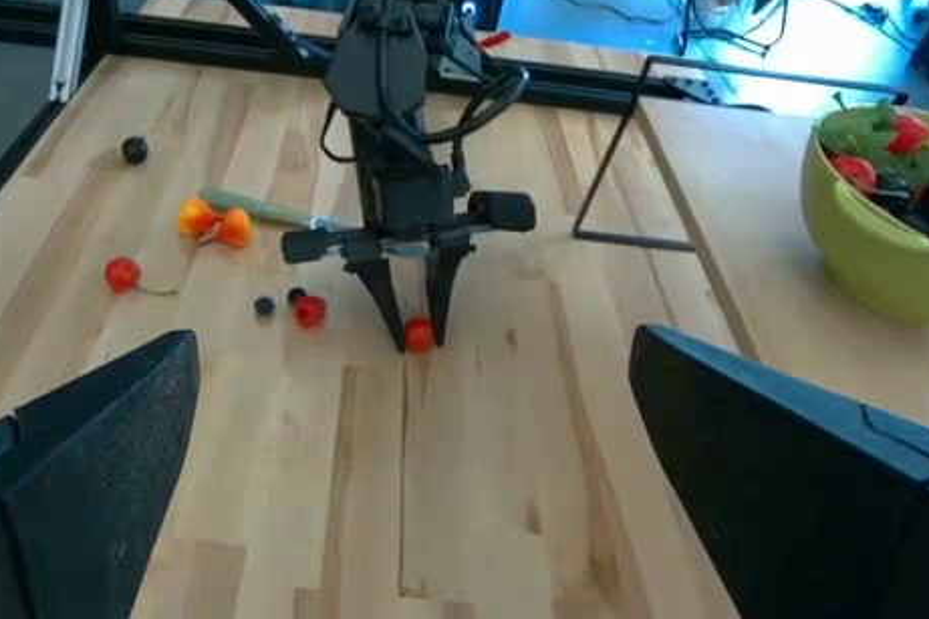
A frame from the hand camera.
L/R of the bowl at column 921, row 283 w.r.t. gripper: right
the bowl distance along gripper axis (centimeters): 18
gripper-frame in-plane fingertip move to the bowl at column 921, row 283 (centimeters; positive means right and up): (24, -6)
